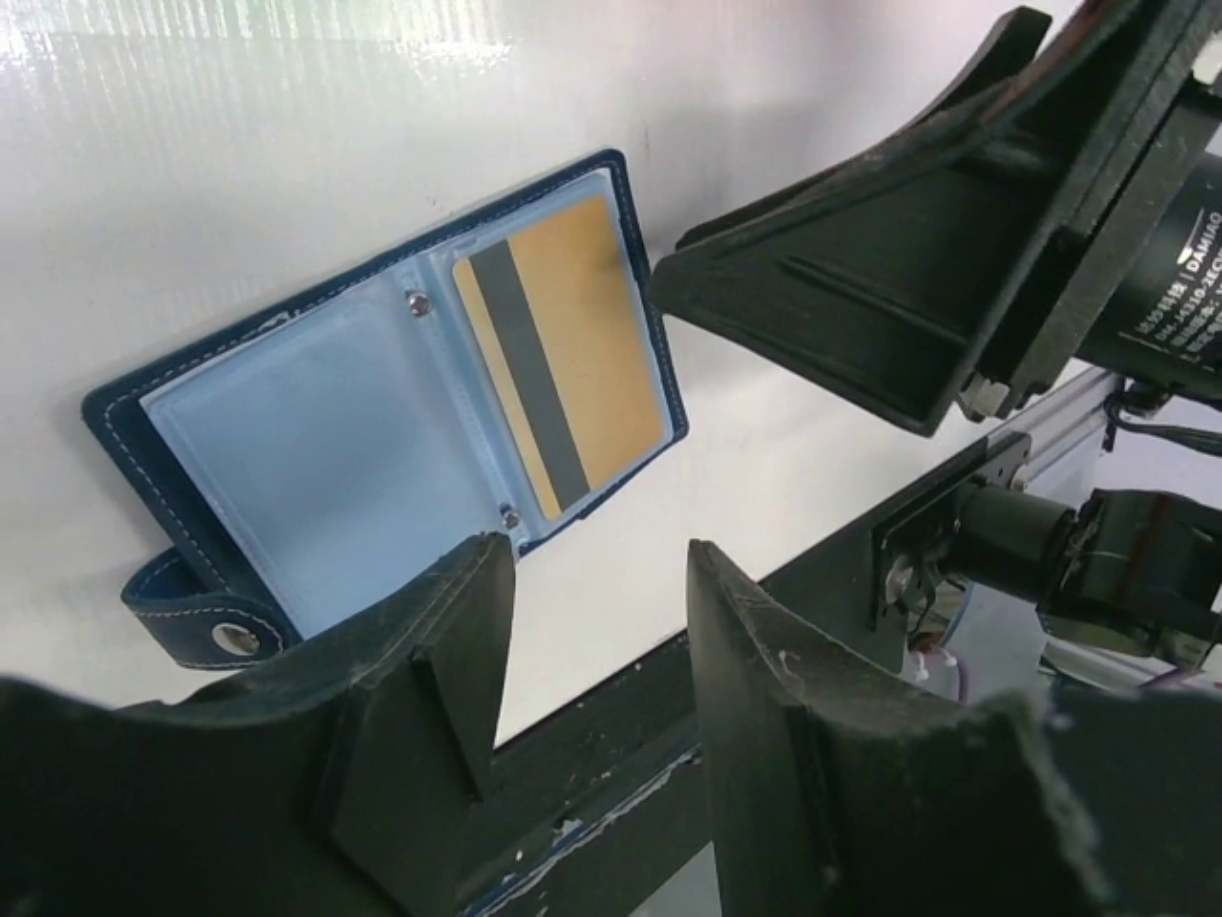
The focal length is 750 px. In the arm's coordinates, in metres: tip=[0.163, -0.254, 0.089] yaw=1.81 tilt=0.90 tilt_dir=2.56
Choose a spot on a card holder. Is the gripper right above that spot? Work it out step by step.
Card holder: pixel (472, 383)
Where the gripper would land: (420, 460)
Error right in the picture ≈ 0.017 m
Error up in the picture ≈ 0.019 m
Picture right, in the arm's axes = (cos(yaw), sin(yaw)) = (cos(1.81), sin(1.81)) = (-0.237, 0.972)
Picture up, in the arm's axes = (-sin(yaw), cos(yaw)) = (-0.972, -0.237)
Move = error right × picture right + error up × picture up = 0.017 × (-0.237, 0.972) + 0.019 × (-0.972, -0.237) = (-0.022, 0.012) m
Goal = tip + move = (0.163, -0.254) + (-0.022, 0.012) = (0.141, -0.242) m
Length of the move = √((-0.022)² + 0.012²) = 0.025 m
Lined up (within 0.02 m)? 0.025 ≥ 0.02, so no
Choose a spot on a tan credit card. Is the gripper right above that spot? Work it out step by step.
Tan credit card: pixel (548, 304)
Where the gripper would land: (420, 460)
Error right in the picture ≈ 0.043 m
Error up in the picture ≈ 0.038 m
Picture right, in the arm's axes = (cos(yaw), sin(yaw)) = (cos(1.81), sin(1.81)) = (-0.237, 0.972)
Picture up, in the arm's axes = (-sin(yaw), cos(yaw)) = (-0.972, -0.237)
Move = error right × picture right + error up × picture up = 0.043 × (-0.237, 0.972) + 0.038 × (-0.972, -0.237) = (-0.047, 0.033) m
Goal = tip + move = (0.163, -0.254) + (-0.047, 0.033) = (0.116, -0.221) m
Length of the move = √((-0.047)² + 0.033²) = 0.057 m
Lined up (within 0.02 m)? 0.057 ≥ 0.02, so no
